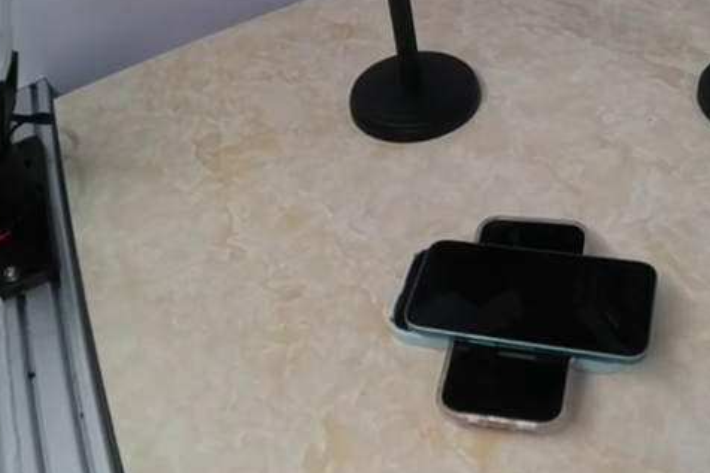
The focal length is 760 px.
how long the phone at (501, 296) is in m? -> 0.146 m
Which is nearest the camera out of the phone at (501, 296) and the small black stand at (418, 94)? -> the phone
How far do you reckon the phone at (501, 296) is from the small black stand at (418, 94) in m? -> 0.237 m
